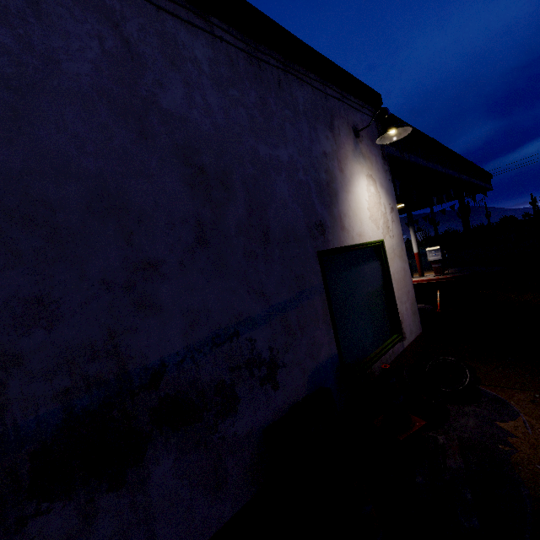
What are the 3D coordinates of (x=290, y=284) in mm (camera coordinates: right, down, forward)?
(204, 146, 2668)

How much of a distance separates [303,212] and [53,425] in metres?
2.58

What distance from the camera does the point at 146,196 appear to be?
1820 mm

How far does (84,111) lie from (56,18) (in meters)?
0.55

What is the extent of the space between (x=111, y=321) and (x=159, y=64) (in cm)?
188

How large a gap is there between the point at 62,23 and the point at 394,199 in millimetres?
4679

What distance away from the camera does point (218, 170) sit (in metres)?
2.25

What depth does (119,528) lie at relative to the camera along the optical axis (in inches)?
58.3

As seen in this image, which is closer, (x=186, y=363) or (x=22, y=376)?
(x=22, y=376)

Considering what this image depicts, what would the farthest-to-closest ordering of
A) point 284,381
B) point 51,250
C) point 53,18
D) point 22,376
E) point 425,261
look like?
point 425,261 → point 284,381 → point 53,18 → point 51,250 → point 22,376

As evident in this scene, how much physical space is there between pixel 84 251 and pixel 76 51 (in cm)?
124

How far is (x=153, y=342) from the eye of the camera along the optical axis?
5.68ft

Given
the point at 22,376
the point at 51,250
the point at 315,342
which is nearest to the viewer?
the point at 22,376

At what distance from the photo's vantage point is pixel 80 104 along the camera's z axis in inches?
64.0

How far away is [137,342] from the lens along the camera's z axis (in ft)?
5.47

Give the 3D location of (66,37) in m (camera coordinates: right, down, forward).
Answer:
(-1.22, -1.40, 1.62)

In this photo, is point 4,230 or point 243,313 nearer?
point 4,230

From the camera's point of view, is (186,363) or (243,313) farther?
(243,313)

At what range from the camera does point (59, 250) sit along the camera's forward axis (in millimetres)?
1464

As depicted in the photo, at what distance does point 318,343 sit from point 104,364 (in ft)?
6.46

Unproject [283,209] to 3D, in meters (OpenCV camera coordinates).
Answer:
(0.14, -0.61, 2.75)

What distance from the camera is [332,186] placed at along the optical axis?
3441 millimetres

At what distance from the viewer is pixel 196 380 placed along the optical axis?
1.89 metres
